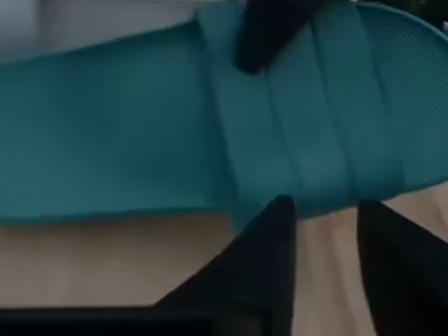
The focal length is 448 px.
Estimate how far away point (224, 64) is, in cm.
19.9
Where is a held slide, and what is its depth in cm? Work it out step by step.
Position in the image: (214, 117)
Edge pixels: (211, 6), (211, 210)
Size in pixels = 210 − 6 = 204 px
Physical size ≈ 9.4 cm
Depth = focal length × physical size / size in pixels = 448 × 9.4 / 204 = 20.6 cm
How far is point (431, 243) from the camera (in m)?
0.079
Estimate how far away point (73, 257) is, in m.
0.358
